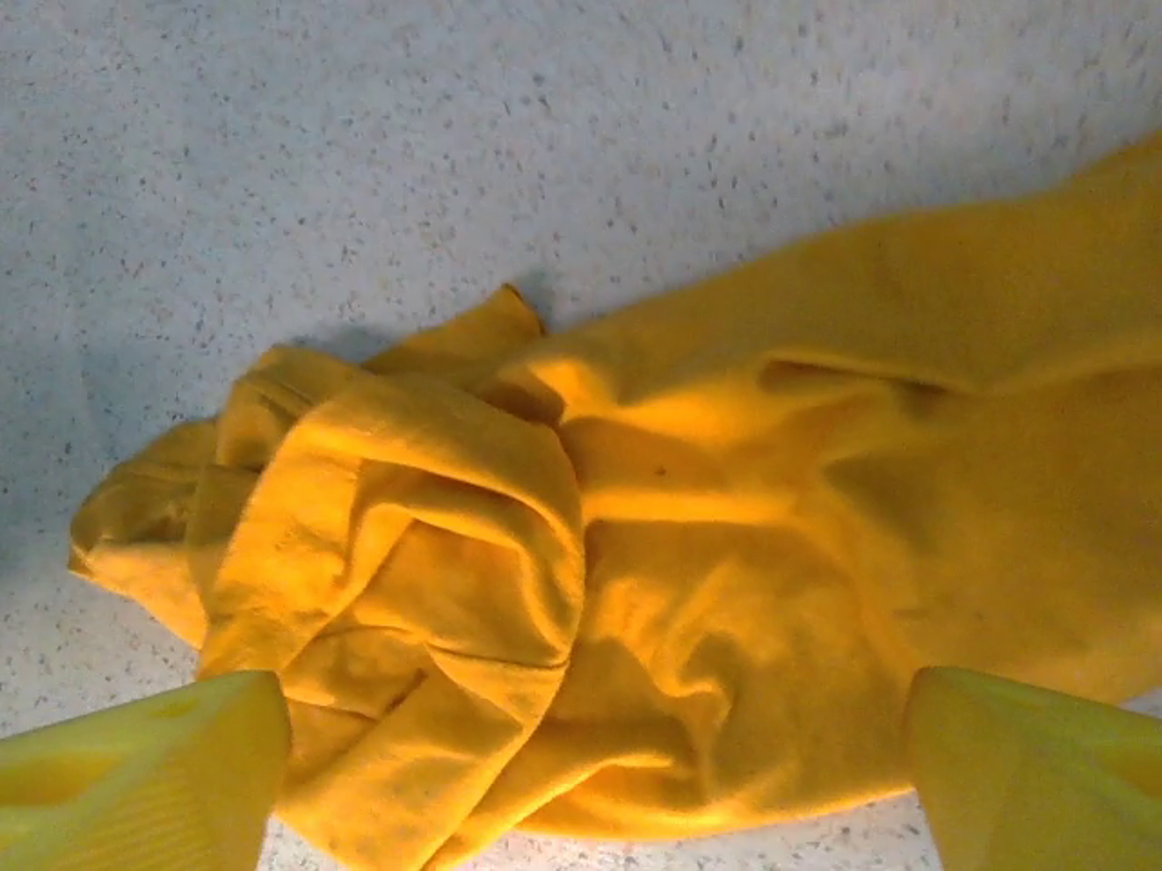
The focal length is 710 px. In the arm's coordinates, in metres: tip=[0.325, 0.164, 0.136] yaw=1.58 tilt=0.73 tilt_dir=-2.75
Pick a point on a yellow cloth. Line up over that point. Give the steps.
Yellow cloth: at (620, 576)
Spot straight below the gripper: (721, 645)
Gap right in the image: about -0.027 m
Gap up in the image: about 0.019 m
Image right, in the arm's axes = (cos(yaw), sin(yaw)) = (cos(1.58), sin(1.58)) = (-0.009, 1.000)
Image up, in the arm's axes = (-sin(yaw), cos(yaw)) = (-1.000, -0.009)
Move = gap right * image right + gap up * image up = -0.027 * (-0.009, 1.000) + 0.019 * (-1.000, -0.009) = (-0.019, -0.027) m
New position = tip + move = (0.325, 0.164) + (-0.019, -0.027) = (0.306, 0.137) m
Distance to move = sqrt((-0.019)^2 + (-0.027)^2) = 0.033 m
Lined up already (within 0.02 m)? 0.033 >= 0.02, so no
